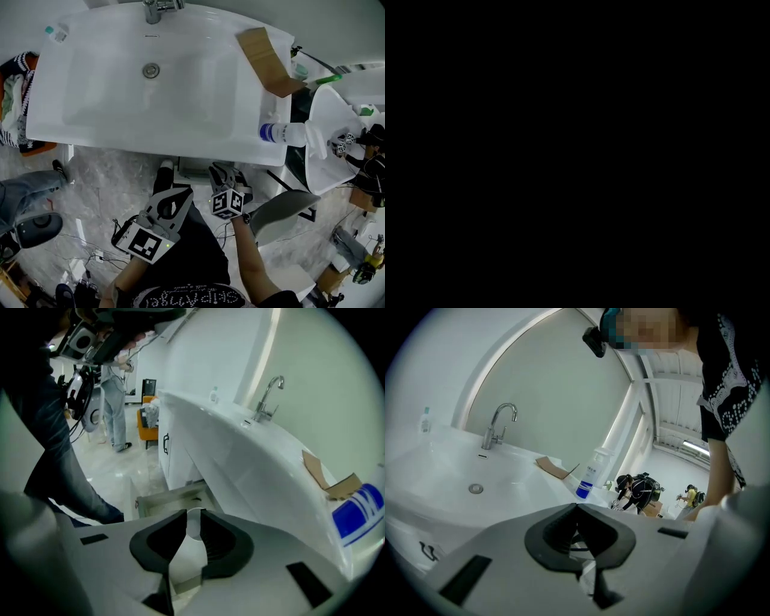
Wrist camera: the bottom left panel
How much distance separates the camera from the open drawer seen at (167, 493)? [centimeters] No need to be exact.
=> 25 cm.
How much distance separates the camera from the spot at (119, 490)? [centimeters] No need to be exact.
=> 78 cm.
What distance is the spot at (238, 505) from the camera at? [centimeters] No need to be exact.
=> 12 cm.
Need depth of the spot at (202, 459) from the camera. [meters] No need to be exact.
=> 0.20 m.
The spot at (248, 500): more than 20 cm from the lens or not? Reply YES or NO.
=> NO.
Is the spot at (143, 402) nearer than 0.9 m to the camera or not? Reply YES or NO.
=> NO.
